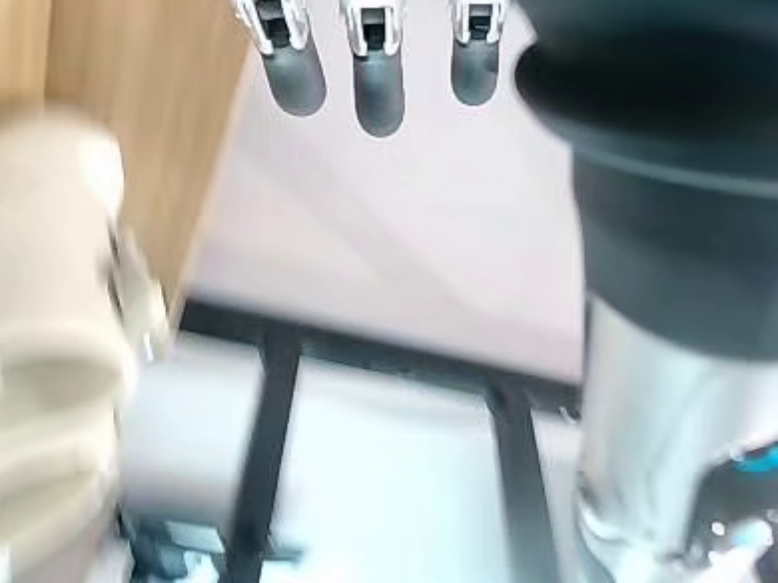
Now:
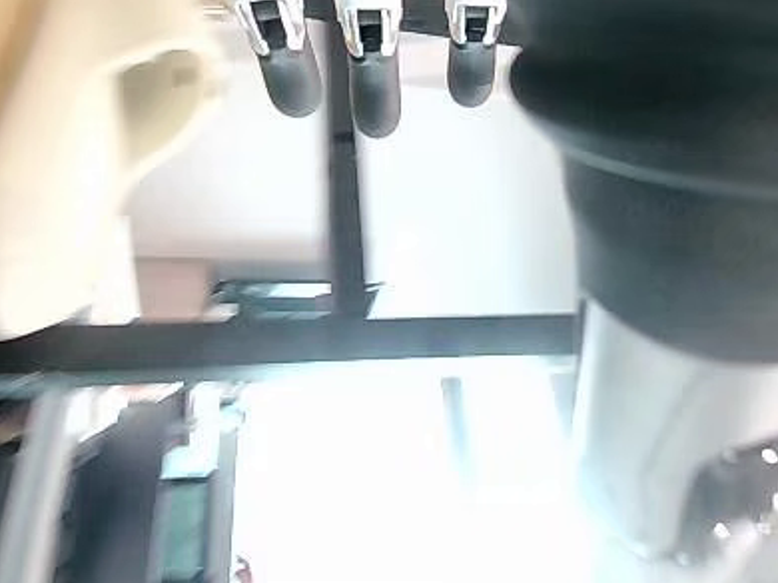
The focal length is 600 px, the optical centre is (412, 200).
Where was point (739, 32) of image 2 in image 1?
on the gripper
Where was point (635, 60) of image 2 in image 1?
on the gripper
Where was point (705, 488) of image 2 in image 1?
on the gripper
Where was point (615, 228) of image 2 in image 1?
on the gripper
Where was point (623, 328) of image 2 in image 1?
on the gripper
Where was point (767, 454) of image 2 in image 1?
on the gripper
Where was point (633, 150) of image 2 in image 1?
on the gripper
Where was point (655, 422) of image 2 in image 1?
on the gripper
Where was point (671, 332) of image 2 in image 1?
on the gripper
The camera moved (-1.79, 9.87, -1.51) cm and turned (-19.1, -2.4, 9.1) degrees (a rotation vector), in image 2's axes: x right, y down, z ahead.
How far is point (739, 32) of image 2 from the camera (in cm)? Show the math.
Match in image 1: it moves with the camera, so can't triangulate
Estimated depth: about 4.9 cm
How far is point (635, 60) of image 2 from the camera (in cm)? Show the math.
Match in image 1: it moves with the camera, so can't triangulate
Estimated depth: about 5.4 cm
